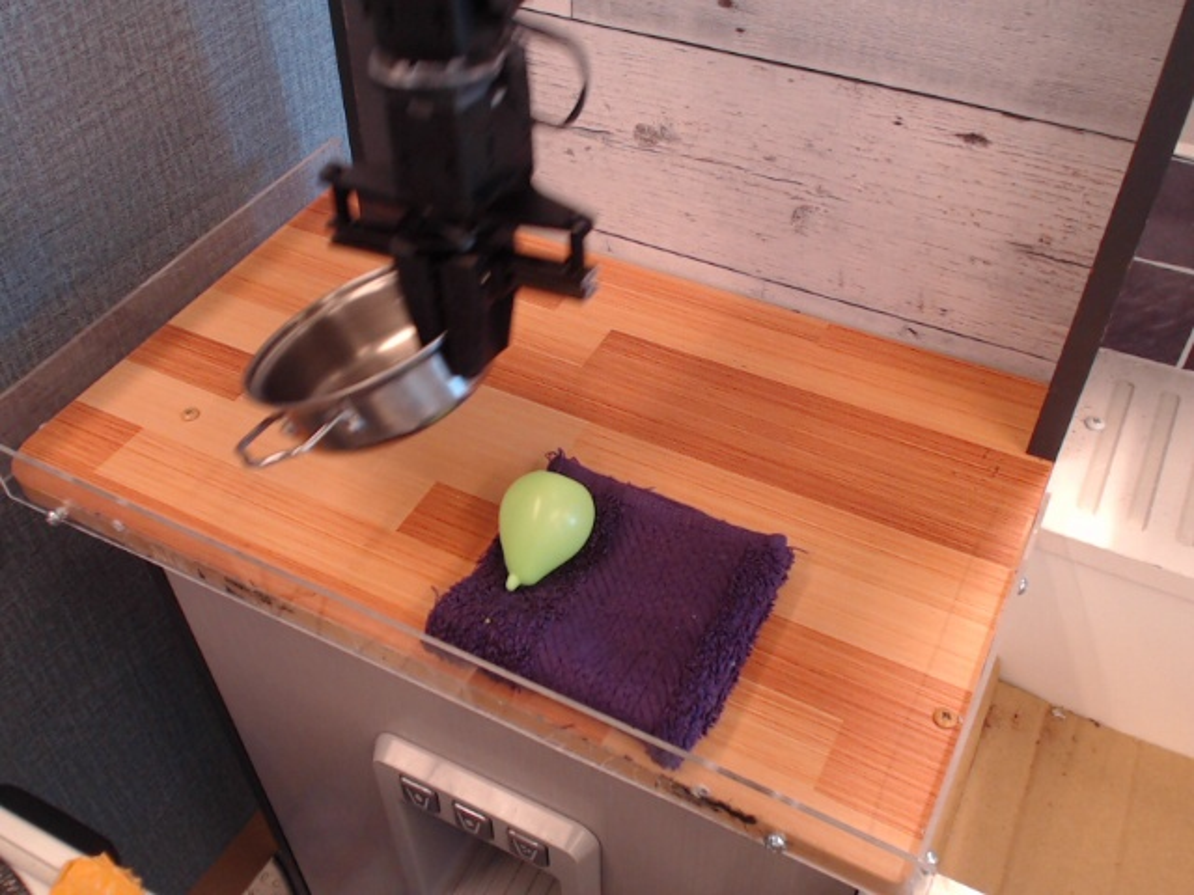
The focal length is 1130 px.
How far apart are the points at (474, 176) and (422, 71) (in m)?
0.04
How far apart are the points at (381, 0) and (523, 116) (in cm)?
6.4
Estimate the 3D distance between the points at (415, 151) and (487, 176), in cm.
2.5
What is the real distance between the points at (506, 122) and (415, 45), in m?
0.04
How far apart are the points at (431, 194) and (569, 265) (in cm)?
5.0
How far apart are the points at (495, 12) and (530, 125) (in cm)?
5.4
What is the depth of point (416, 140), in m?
0.36
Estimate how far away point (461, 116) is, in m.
0.34
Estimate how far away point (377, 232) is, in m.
0.39
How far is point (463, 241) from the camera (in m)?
0.39
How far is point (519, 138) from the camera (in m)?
0.38
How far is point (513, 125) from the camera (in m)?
0.38
